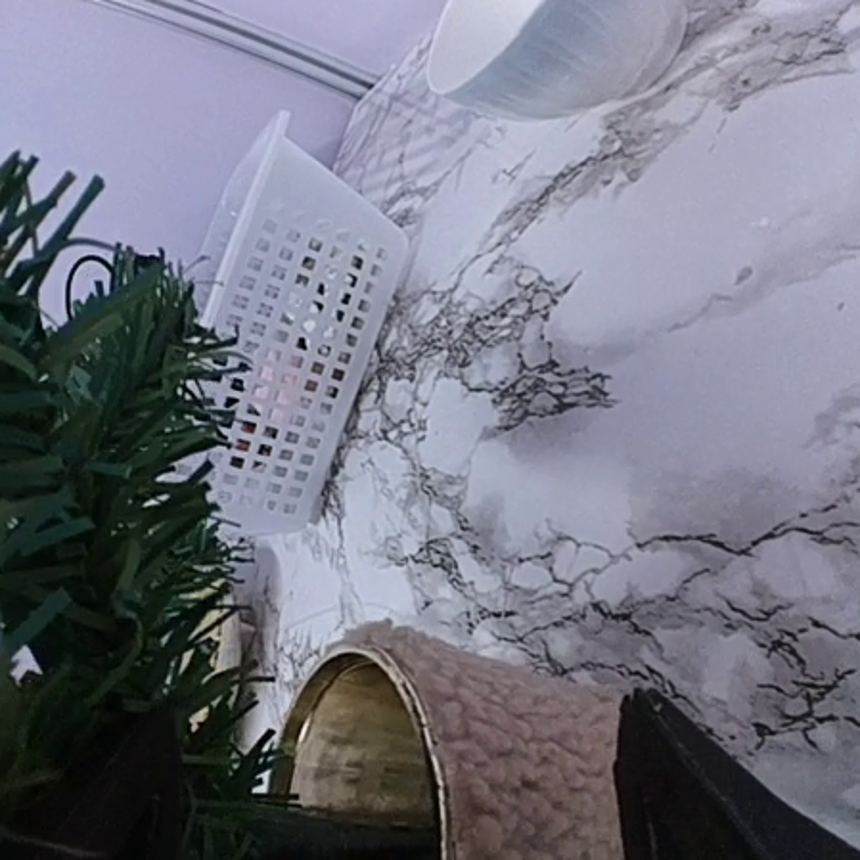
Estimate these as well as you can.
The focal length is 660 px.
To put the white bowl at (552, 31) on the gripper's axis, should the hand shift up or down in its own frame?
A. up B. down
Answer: A. up
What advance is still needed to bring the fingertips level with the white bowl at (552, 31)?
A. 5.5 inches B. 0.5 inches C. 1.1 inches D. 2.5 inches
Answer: A. 5.5 inches
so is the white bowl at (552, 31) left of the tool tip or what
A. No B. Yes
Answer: A. No
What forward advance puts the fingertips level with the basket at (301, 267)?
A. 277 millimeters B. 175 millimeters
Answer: A. 277 millimeters
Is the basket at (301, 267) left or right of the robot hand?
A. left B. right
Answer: A. left
